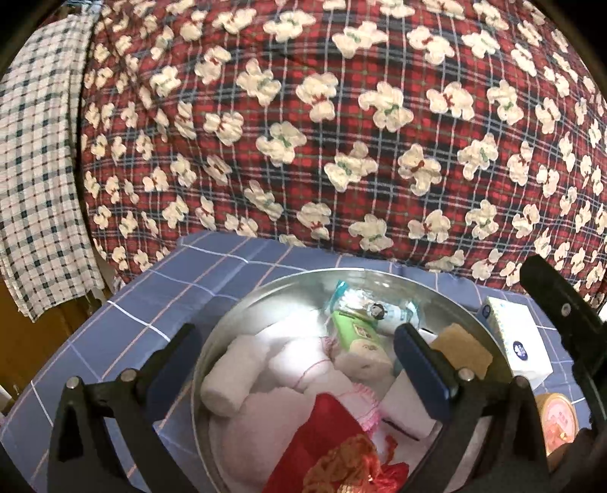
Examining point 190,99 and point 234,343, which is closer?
point 234,343

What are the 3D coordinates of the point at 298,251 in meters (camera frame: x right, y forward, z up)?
(0.003, 0.408, 0.014)

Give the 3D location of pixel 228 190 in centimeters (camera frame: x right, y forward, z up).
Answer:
(-12.7, 40.7, 13.0)

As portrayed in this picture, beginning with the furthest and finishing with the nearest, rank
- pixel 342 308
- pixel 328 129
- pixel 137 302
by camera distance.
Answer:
pixel 328 129
pixel 137 302
pixel 342 308

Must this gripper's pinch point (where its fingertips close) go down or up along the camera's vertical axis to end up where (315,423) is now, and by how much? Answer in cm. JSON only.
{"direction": "down", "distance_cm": 3.9}

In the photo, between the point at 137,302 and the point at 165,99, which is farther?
the point at 165,99

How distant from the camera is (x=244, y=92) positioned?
284 mm

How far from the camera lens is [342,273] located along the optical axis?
0.25 m

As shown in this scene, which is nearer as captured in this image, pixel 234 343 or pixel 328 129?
pixel 234 343

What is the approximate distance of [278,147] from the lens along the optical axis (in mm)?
322

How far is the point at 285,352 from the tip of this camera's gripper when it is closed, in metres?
0.06

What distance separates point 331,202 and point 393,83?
0.21 metres

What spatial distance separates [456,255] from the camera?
0.34m

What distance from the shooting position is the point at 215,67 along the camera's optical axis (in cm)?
26.7

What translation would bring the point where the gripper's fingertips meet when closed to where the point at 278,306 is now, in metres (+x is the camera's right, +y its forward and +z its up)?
(-0.019, 0.110, -0.015)

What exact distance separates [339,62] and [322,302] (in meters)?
0.32

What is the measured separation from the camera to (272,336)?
235 mm

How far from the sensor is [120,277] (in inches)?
24.98

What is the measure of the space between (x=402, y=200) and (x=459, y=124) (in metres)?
0.15

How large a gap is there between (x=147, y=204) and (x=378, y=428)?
61.6 cm

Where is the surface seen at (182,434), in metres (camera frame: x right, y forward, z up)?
(-0.095, 0.134, -0.145)

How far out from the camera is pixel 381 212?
0.34 m

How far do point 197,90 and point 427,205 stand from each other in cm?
42.6

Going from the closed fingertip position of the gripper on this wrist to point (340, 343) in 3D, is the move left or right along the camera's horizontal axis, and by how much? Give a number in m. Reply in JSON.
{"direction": "right", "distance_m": 0.037}

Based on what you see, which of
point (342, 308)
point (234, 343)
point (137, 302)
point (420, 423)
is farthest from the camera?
point (137, 302)

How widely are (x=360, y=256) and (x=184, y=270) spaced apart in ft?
0.97

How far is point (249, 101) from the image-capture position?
11.44 inches
